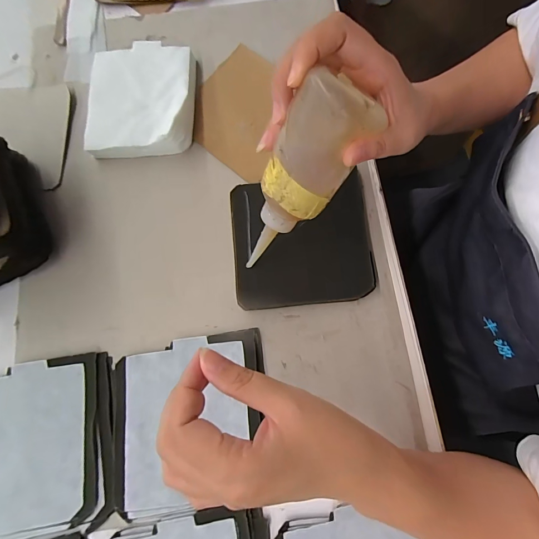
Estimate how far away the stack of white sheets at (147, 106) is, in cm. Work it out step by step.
Opposite edges: (139, 41), (139, 157)
Actual span ≈ 12.9 cm
Span in pixels = 157 - 41 = 116 px
Focal length ≈ 320 px
Distance = focal length · actual span / span in pixels = 320 · 12.9 / 116 = 35.6 cm
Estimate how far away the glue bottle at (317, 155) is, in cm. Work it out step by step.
Opposite edges: (374, 100), (246, 267)
Actual span ≈ 16.2 cm
Span in pixels = √((374 - 246)² + (267 - 100)²) = 210 px
Distance = focal length · actual span / span in pixels = 320 · 16.2 / 210 = 24.7 cm
